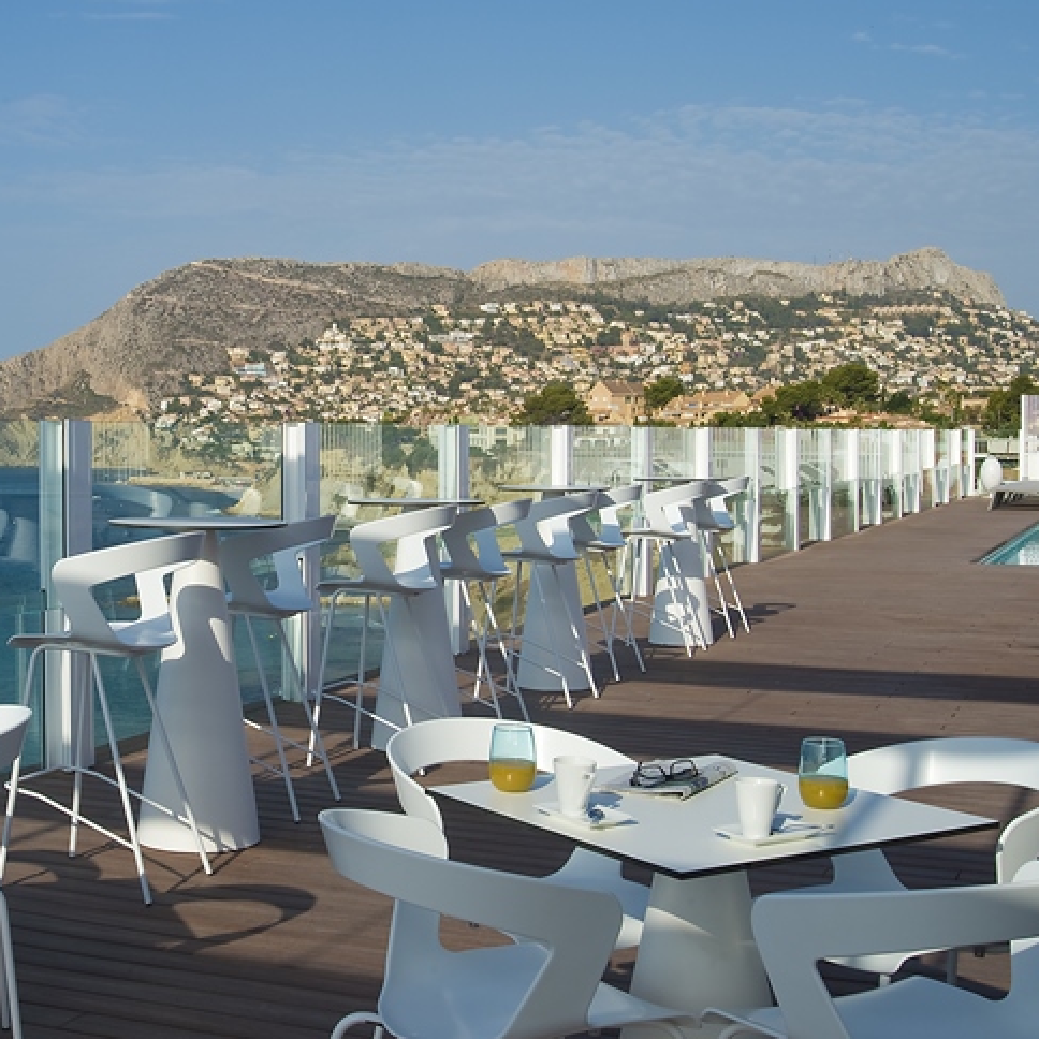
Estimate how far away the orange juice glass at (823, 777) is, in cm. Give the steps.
Edge pixels: (823, 737), (823, 810)
Physical size ≈ 13.3 cm
Size in pixels = 810 - 737 = 73 px
Focal length ≈ 1830 px
Distance from the camera = focal length * physical size / size in pixels = 1830 * 13.3 / 73 = 333.4 cm
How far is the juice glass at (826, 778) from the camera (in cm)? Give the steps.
Edge pixels: (823, 737), (823, 810)
Physical size ≈ 13.3 cm
Size in pixels = 810 - 737 = 73 px
Distance from the camera = focal length * physical size / size in pixels = 1830 * 13.3 / 73 = 333.4 cm
